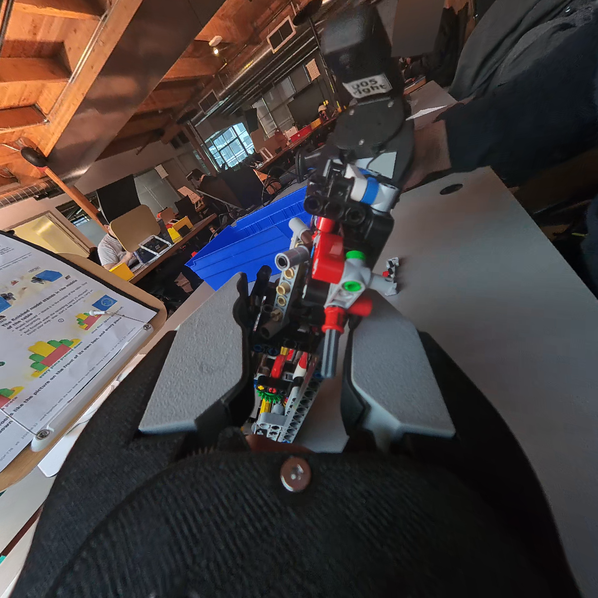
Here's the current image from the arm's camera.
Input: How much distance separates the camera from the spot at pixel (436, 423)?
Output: 6.3 cm
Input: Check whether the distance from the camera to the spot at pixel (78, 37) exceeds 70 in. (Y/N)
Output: Y
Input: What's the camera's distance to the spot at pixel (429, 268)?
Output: 31.3 cm
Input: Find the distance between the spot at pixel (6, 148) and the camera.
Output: 494.7 cm
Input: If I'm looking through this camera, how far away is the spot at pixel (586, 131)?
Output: 26.4 cm
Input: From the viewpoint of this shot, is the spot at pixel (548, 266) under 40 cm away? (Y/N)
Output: Y
